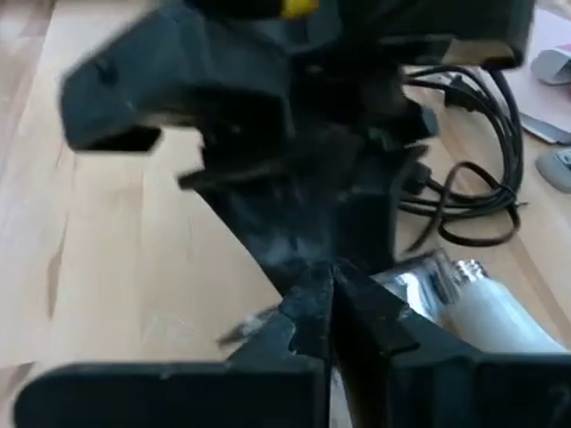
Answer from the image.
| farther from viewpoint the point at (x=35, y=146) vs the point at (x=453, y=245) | The point at (x=35, y=146). |
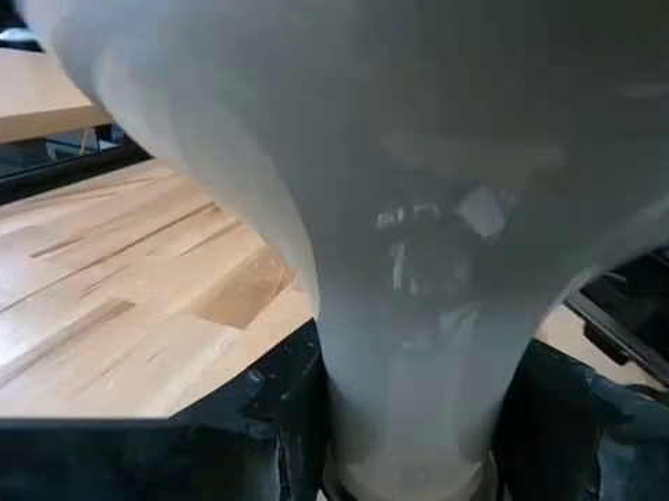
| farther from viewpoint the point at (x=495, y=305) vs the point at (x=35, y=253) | The point at (x=35, y=253). |
